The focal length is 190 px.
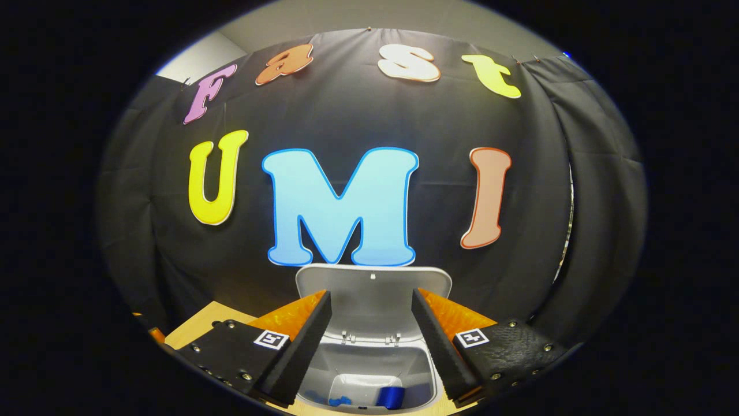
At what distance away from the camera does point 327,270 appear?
0.614ft

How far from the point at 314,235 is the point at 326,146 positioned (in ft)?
0.731

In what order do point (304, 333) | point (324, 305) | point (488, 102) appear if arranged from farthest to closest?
point (488, 102)
point (324, 305)
point (304, 333)

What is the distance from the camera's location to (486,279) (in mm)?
451

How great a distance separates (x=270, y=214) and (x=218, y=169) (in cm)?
24.8

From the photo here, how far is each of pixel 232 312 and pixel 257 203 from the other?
573mm

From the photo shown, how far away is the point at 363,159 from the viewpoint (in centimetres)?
37.1

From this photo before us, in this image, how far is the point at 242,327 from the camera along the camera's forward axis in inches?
2.47

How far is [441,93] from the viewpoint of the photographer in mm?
362

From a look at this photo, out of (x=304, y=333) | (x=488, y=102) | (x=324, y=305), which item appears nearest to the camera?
(x=304, y=333)

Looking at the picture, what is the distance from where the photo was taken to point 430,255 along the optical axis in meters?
0.421

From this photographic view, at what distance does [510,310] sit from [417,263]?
1.603ft

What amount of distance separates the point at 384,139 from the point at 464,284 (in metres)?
0.487

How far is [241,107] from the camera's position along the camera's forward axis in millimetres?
364

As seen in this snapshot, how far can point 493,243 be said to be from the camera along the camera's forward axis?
42.8 centimetres

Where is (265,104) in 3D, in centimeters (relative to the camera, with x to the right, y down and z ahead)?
(-29.3, -34.5, 36.5)

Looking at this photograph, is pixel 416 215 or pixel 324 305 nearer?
pixel 324 305

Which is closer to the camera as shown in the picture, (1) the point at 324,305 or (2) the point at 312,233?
(1) the point at 324,305

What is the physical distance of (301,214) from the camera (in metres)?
0.379

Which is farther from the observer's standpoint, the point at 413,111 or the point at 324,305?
the point at 413,111

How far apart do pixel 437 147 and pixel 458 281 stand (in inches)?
16.00

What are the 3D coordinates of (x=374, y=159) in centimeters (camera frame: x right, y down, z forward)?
(0.7, -12.8, 36.9)

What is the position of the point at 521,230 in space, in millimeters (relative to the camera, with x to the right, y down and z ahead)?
(448, 57, 415)
